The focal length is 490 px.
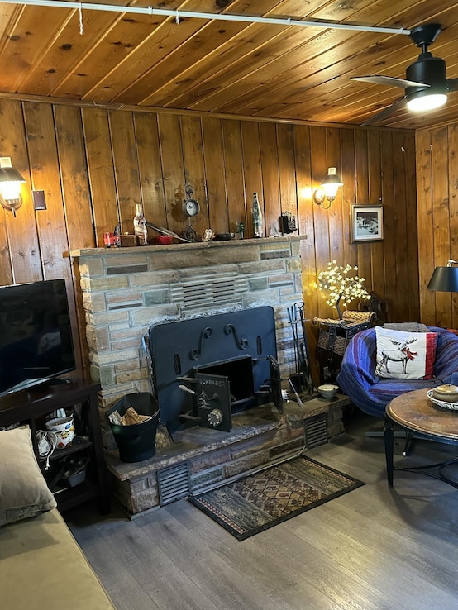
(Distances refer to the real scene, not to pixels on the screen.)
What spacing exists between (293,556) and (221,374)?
4.83 ft

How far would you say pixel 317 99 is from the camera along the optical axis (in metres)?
3.53

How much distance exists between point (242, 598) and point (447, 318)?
143 inches

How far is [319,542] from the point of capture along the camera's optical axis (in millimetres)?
2495

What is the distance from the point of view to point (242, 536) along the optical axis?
8.46 ft

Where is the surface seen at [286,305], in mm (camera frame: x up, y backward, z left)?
(-3, -3939, -465)

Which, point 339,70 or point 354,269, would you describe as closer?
point 339,70

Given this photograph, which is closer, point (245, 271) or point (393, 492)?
point (393, 492)

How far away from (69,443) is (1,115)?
1946 millimetres

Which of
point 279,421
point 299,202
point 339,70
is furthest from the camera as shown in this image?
point 299,202

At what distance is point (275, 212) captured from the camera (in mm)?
4046

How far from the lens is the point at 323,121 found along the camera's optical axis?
13.8 ft

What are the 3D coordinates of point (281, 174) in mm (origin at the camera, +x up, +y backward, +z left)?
(1084, -4051, -437)

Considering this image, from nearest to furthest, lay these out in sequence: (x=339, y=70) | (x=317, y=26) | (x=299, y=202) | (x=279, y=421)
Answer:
1. (x=317, y=26)
2. (x=339, y=70)
3. (x=279, y=421)
4. (x=299, y=202)

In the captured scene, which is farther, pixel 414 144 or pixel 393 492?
pixel 414 144

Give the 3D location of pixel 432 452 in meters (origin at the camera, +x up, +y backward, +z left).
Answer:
(-1.04, -3.44, -1.44)

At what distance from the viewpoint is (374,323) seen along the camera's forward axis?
4.31 m

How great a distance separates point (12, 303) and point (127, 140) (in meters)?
1.38

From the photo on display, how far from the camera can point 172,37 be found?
2.23 meters

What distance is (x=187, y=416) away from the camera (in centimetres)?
334

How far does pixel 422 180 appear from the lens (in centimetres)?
488

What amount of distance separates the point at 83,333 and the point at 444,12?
264cm

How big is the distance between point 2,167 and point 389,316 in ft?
12.1
